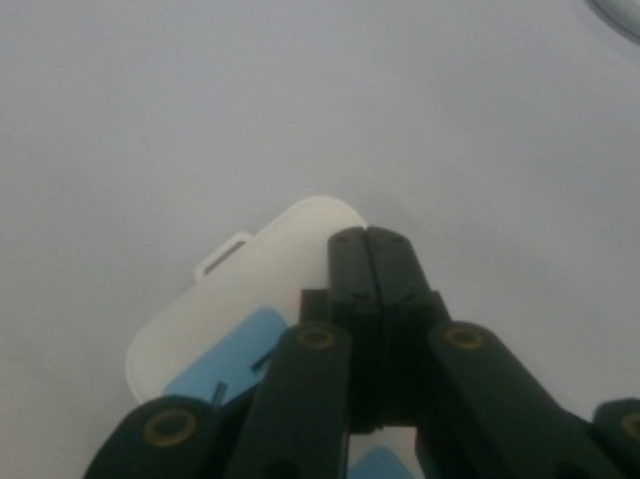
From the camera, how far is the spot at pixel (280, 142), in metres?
The spot at pixel (280, 142) appears at a camera distance of 0.147 meters.

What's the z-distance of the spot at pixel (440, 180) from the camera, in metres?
The spot at pixel (440, 180) is at a depth of 0.145 meters.

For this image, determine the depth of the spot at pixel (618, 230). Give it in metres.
From the viewpoint of this photo, the spot at pixel (618, 230) is 0.142 meters away.

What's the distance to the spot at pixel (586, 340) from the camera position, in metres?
The range from the camera to the spot at pixel (586, 340) is 0.138 meters.

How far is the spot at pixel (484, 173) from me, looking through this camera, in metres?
The camera depth at the spot at pixel (484, 173) is 0.145 meters.

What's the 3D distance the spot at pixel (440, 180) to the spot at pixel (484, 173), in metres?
The actual distance between the spot at pixel (440, 180) and the spot at pixel (484, 173) is close to 0.014 meters.

